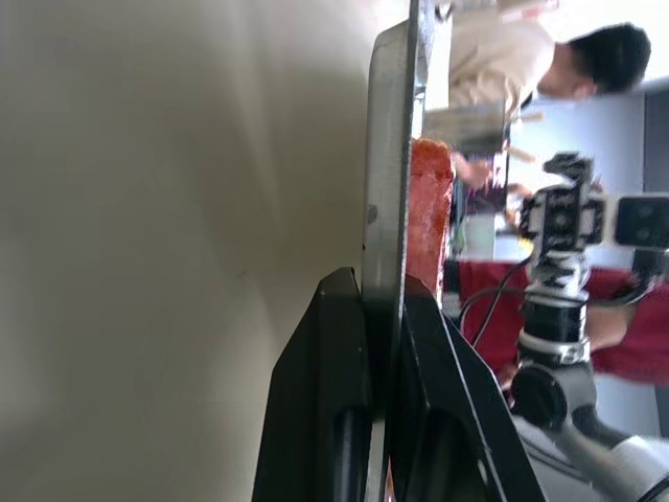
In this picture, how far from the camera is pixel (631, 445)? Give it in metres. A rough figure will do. ~0.37 m
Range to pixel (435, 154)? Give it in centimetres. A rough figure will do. ~11 cm
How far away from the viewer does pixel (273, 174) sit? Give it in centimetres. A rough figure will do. ~12 cm
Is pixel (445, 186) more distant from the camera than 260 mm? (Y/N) N
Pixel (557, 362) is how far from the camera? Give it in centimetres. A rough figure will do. ~38 cm
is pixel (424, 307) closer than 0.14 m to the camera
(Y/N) Y
